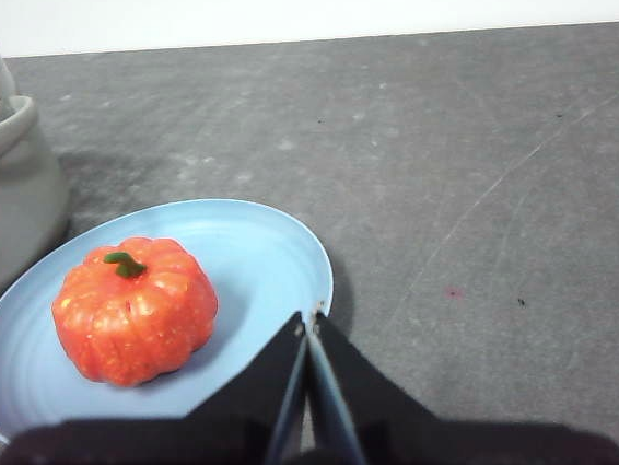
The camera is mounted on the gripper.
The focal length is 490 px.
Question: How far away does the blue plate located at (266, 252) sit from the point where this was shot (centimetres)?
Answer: 33.5 cm

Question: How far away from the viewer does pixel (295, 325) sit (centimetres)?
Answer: 11.6 cm

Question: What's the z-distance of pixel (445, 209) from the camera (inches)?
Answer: 14.1 in

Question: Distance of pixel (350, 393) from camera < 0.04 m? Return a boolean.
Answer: false

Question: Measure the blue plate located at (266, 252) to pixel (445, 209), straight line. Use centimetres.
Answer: 13.4 cm

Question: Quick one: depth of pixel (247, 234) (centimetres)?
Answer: 34.8 cm

